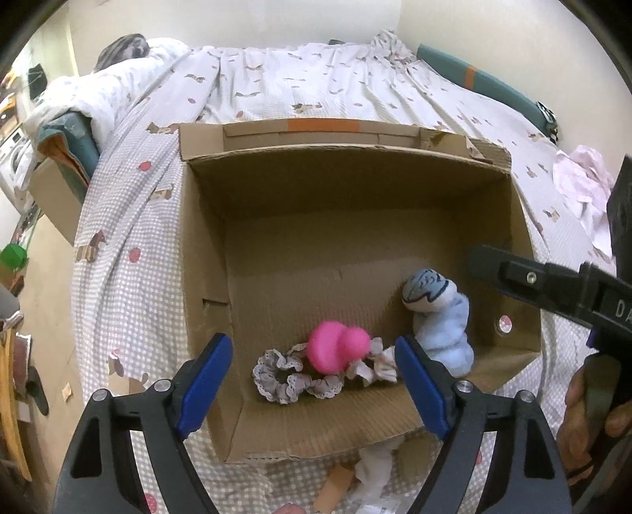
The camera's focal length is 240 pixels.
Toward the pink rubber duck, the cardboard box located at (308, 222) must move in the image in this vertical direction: down.
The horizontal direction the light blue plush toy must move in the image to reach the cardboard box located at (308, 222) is left.
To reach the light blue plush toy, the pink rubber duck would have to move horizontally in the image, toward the right.
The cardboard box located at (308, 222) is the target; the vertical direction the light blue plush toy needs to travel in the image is up.
